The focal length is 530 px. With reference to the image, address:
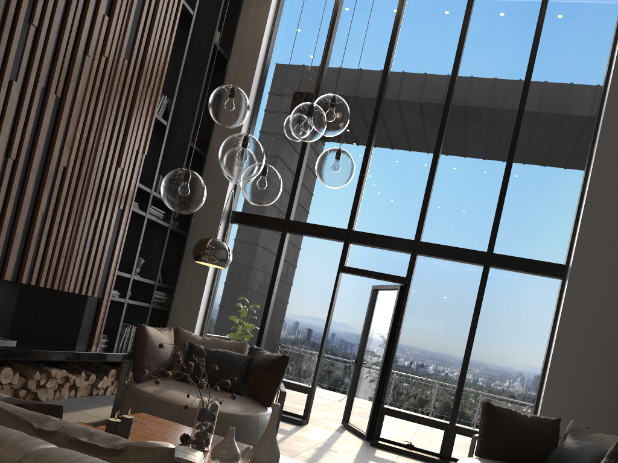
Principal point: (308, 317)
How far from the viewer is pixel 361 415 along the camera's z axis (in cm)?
682

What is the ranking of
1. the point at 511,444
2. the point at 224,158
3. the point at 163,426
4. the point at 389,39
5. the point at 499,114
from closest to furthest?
the point at 224,158
the point at 163,426
the point at 511,444
the point at 499,114
the point at 389,39

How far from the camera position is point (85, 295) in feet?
17.6

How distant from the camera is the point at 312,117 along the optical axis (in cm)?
255

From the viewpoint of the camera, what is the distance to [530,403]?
5991mm

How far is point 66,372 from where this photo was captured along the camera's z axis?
5079 mm

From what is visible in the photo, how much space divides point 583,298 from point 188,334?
4.21 m

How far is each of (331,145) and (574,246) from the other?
10.6ft

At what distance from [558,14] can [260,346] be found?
5.41 meters

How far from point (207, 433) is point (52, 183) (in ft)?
9.80

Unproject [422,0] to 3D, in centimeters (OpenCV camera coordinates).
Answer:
(146, -408, 678)

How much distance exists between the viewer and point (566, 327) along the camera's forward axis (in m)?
5.71

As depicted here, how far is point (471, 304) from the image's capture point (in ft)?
20.6

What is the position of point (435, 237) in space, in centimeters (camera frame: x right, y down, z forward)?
(155, -97, 646)

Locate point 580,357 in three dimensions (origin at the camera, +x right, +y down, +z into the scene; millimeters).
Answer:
(2905, 432, 5645)

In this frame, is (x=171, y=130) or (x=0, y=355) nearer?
(x=0, y=355)

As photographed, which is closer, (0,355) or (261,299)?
(0,355)

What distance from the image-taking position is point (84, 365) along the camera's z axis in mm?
6028

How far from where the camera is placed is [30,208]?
14.6 feet

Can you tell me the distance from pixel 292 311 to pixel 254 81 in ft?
10.3

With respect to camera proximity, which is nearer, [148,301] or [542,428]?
[542,428]

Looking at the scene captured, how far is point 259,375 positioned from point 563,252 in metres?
3.78

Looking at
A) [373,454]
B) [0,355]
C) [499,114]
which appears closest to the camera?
[0,355]
